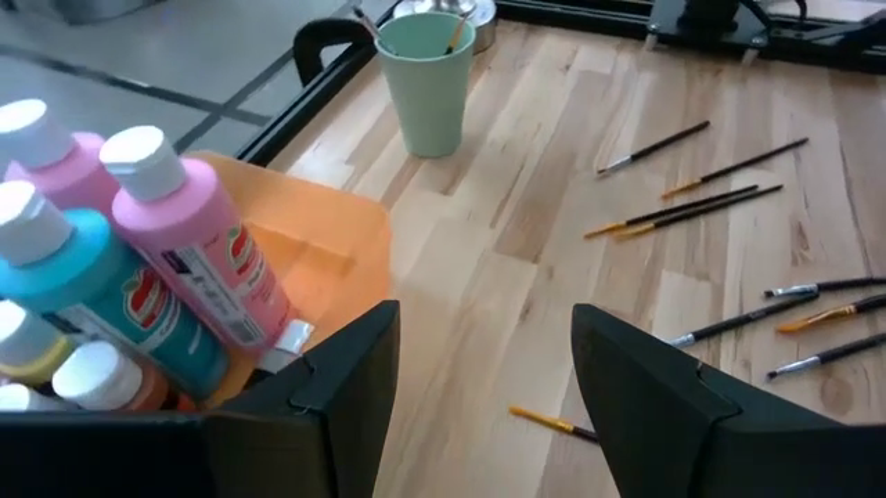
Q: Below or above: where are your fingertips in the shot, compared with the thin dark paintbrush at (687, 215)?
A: below
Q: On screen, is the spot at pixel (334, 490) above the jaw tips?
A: no
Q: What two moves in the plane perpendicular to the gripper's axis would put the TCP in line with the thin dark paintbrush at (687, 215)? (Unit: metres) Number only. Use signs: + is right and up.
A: (0.187, -0.040)
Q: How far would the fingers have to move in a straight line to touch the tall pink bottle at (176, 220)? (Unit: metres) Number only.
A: 0.166
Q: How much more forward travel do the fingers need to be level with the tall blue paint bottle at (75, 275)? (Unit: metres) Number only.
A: 0.077
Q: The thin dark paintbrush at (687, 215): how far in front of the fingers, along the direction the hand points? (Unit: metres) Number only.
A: 0.259
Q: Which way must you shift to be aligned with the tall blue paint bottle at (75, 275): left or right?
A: left
